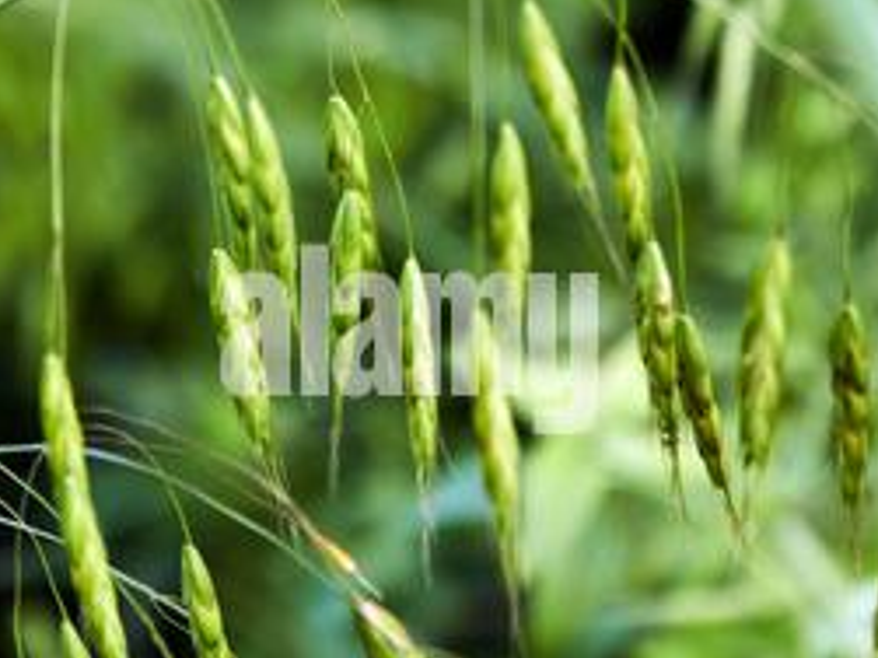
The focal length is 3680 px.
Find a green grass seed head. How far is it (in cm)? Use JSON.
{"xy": [764, 355], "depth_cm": 29.5}
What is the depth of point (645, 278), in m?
0.281
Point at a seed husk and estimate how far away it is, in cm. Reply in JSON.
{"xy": [82, 523], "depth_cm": 27.2}
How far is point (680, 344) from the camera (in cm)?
28.4
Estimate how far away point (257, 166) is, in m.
0.280
